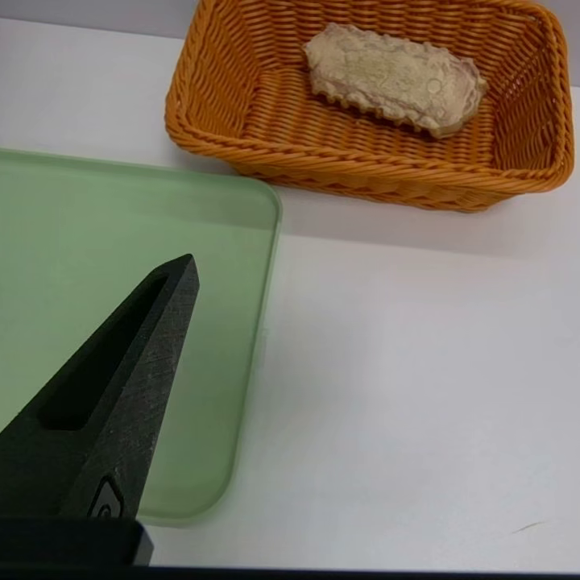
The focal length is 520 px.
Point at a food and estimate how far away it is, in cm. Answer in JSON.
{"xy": [396, 77], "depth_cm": 43.6}
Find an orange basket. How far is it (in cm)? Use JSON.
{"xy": [246, 115], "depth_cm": 46.9}
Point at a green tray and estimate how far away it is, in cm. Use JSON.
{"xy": [10, 240], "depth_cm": 41.4}
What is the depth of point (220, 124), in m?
0.432
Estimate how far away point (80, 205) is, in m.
0.431
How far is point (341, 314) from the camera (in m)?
0.406
